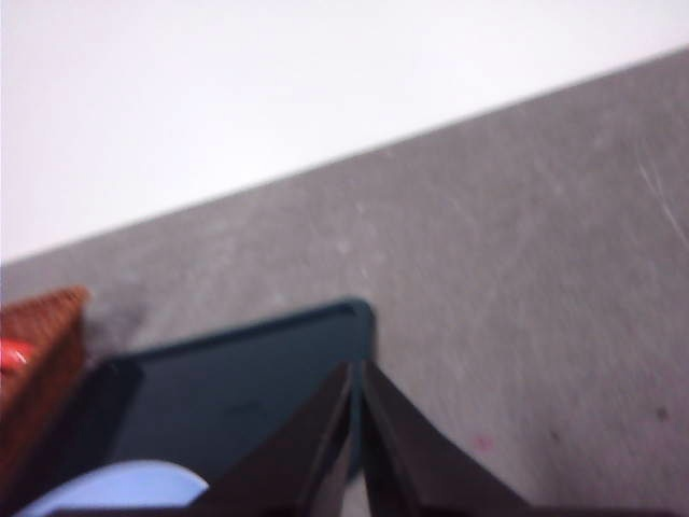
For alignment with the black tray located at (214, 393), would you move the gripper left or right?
left

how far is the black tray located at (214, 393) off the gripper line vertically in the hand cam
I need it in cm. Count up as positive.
-15.3

